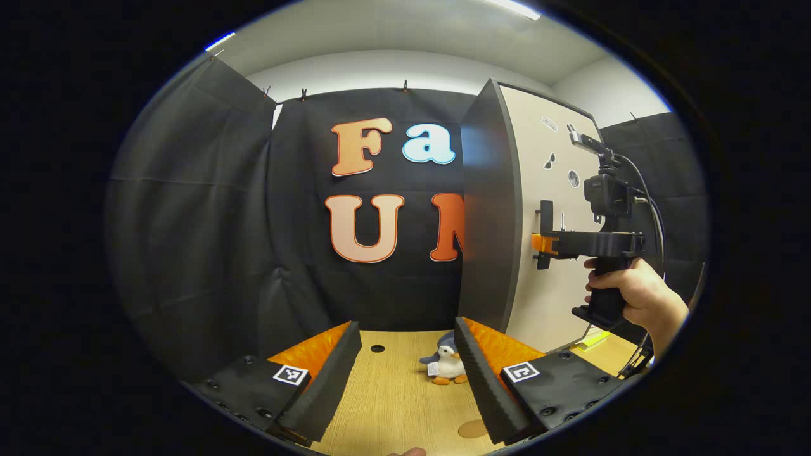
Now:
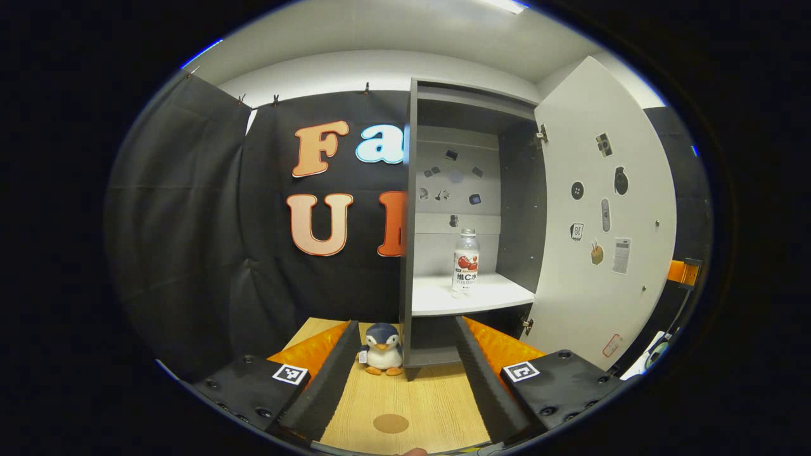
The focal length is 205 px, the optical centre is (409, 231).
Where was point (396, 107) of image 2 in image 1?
[440, 106]
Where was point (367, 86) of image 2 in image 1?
[405, 84]
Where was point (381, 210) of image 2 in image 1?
[434, 212]
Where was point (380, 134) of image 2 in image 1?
[426, 133]
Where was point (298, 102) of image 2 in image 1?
[330, 97]
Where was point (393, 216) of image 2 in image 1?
[447, 218]
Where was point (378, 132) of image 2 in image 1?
[424, 131]
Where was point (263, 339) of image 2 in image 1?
hidden
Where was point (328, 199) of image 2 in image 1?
[375, 200]
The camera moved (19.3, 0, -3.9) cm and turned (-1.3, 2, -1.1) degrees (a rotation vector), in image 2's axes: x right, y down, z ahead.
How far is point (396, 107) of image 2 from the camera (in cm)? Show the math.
In image 1: (440, 106)
Lens distortion: too large to triangulate
Depth by eye ≈ 84.6 cm
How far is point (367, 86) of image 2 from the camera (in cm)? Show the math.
In image 1: (405, 84)
Lens distortion: too large to triangulate
Depth by eye ≈ 81.0 cm
